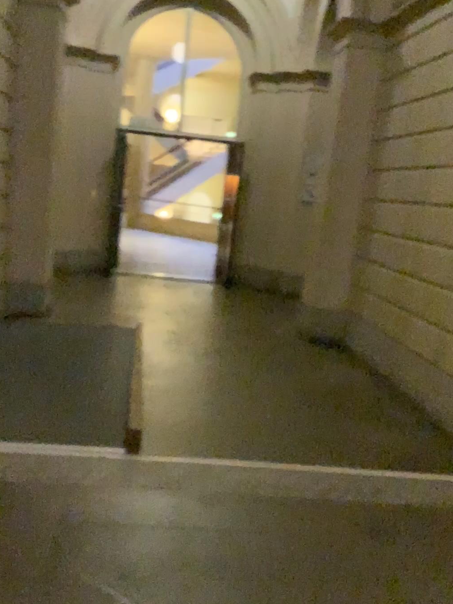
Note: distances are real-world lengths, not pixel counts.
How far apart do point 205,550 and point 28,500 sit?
610 mm

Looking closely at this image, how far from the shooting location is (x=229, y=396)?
4.98m

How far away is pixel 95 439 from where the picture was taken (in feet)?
9.97

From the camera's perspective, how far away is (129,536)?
2.12 m

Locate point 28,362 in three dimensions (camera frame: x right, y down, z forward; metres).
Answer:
(-1.19, 0.37, 4.29)

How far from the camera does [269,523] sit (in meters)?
2.30

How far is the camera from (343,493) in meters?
2.61

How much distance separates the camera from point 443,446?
444 cm

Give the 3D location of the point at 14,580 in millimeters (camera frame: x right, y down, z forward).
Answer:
(-544, 717, 1830)

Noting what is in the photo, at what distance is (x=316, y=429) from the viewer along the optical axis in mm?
4550

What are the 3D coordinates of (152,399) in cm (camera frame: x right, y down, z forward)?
(-48, 64, 467)

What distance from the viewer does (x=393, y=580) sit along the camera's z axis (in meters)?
2.04

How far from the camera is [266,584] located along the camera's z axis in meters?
1.95
